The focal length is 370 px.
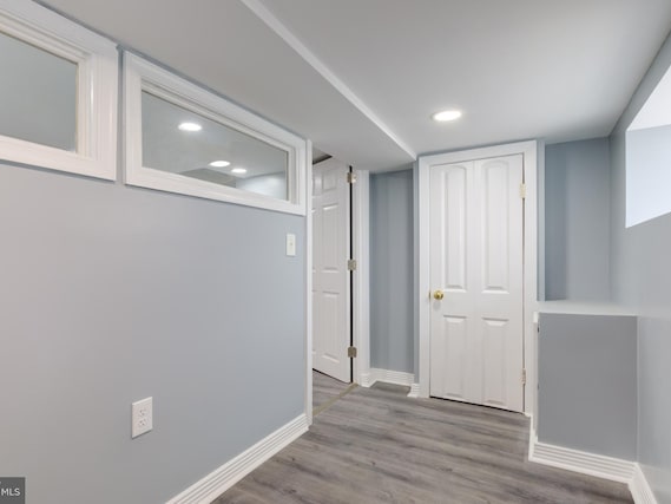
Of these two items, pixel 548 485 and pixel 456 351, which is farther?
pixel 456 351

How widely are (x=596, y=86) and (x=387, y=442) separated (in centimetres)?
234

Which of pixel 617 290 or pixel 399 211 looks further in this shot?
pixel 399 211

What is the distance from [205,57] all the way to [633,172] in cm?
245

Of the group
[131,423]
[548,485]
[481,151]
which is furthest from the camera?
[481,151]

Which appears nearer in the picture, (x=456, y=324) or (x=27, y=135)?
(x=27, y=135)

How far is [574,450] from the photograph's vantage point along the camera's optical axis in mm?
2081

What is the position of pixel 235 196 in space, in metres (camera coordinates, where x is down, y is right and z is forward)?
(-0.30, -0.54, 1.96)

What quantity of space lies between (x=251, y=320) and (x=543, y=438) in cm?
178

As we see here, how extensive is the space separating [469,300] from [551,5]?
213 centimetres

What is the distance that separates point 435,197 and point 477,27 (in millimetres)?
1753

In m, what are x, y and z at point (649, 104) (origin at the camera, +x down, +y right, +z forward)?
(-0.72, 1.53, 1.87)

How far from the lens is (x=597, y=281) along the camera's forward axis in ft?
9.26

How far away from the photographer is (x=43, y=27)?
1193mm

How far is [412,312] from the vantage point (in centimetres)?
350

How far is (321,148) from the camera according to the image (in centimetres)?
284

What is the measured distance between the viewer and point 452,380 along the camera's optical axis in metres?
3.10

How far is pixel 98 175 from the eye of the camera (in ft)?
4.37

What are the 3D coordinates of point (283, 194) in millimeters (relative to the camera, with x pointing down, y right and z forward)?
(-389, -352, 2480)

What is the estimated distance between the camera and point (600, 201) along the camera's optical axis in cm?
280

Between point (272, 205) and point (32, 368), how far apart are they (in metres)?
1.41

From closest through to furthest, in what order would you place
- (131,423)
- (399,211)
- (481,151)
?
(131,423), (481,151), (399,211)

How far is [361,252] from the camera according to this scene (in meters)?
3.48
